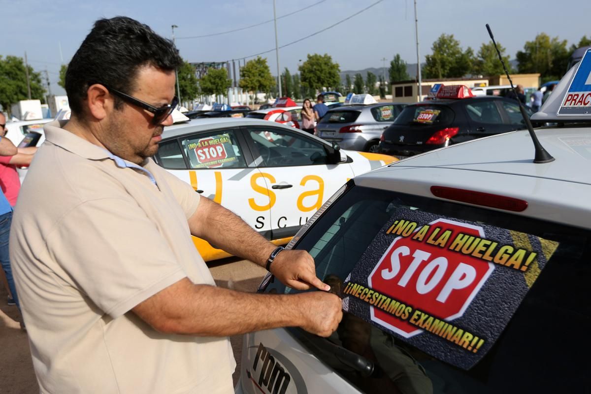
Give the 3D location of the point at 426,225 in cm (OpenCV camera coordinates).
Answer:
(42, 9, 158)

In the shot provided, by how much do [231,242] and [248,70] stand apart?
54.0 m

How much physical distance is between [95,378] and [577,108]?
2429 millimetres

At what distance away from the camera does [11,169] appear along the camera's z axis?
4523 mm

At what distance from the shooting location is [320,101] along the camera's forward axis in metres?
16.5

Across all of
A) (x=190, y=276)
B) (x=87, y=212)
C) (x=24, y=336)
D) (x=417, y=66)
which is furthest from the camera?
(x=417, y=66)

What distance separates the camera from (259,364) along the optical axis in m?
1.80

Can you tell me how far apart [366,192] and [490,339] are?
78 cm

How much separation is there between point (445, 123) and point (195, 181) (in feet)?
18.2

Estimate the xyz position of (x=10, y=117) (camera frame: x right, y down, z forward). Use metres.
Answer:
(-30.45, -8.49, 53.16)

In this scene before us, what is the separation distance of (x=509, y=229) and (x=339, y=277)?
626 mm

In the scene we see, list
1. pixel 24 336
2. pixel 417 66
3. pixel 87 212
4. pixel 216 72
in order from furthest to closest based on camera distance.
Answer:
pixel 216 72
pixel 417 66
pixel 24 336
pixel 87 212

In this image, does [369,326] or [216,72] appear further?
[216,72]

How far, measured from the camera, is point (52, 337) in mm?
1358

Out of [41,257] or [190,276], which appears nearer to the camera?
[41,257]

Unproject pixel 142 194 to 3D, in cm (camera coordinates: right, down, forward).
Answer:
(-44, -1, 143)

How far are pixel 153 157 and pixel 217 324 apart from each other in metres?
3.62

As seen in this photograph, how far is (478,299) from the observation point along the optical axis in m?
1.35

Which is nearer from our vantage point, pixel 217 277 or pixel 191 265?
pixel 191 265

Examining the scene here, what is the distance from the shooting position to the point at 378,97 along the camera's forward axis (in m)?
63.6

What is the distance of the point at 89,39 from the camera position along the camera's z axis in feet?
4.64

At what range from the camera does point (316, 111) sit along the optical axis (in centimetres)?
1495

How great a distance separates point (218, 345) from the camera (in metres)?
1.58
